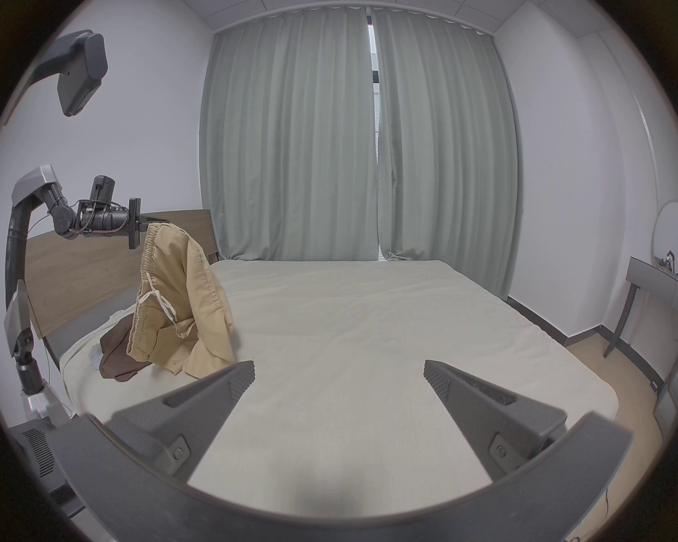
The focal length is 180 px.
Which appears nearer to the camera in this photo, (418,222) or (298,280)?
(298,280)

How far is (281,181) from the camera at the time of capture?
4.342 ft

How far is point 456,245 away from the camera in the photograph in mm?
1360

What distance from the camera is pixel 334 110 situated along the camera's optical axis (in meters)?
1.11

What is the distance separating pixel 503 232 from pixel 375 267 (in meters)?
1.21

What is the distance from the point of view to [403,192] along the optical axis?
4.091 feet

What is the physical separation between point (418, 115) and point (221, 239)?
1.92 meters

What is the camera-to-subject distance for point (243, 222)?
1.42 meters

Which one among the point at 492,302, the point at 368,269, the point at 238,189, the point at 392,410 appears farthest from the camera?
the point at 238,189

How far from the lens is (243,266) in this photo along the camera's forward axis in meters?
1.32

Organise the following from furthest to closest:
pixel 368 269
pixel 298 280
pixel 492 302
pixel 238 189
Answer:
pixel 238 189
pixel 368 269
pixel 298 280
pixel 492 302

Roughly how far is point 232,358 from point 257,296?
45.9 cm

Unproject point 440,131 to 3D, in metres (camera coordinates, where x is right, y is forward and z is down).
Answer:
(0.794, 1.085, -1.091)

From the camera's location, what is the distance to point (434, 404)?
303mm

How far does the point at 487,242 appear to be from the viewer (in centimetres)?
127.4

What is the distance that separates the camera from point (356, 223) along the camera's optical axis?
4.556 ft

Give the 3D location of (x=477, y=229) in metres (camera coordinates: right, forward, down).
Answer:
(1.157, 1.273, -0.347)

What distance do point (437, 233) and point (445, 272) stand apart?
41.8cm

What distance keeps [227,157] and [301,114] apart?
69.9 centimetres

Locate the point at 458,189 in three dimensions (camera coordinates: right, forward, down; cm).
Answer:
(94.4, 121.2, -64.7)

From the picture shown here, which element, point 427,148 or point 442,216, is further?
point 442,216

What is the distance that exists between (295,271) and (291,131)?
106.0cm

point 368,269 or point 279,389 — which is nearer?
point 279,389
